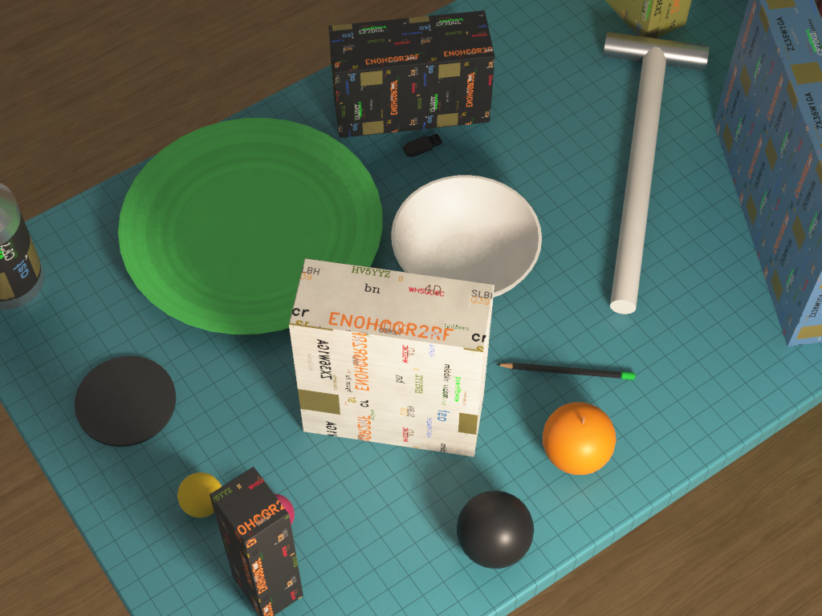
**How far does the camera sit from the box located at x=412, y=73? Round it. Tell me briefly.**
About 1.4 metres from the camera.

**How far does the camera sit from the ball located at x=495, y=529? Round it. Tell me briefly.**
About 1.2 metres from the camera.

**How far does the camera sit from point x=261, y=524? Round it. Tell me briefly.**
About 1.1 metres from the camera.

**How far does the camera sit from point x=83, y=249? Round it. Tell me briefly.**
About 1.4 metres from the camera.

**How far does the camera sit from point x=149, y=151? Round it. Tell me briefly.**
About 2.7 metres from the camera.

**How far does the camera sit from point x=404, y=12? Round it. Tell me briefly.**
About 2.9 metres from the camera.

**How far into the scene is point x=213, y=326, counting from the camera? Round it. Tell me briefly.**
1.4 metres or so.

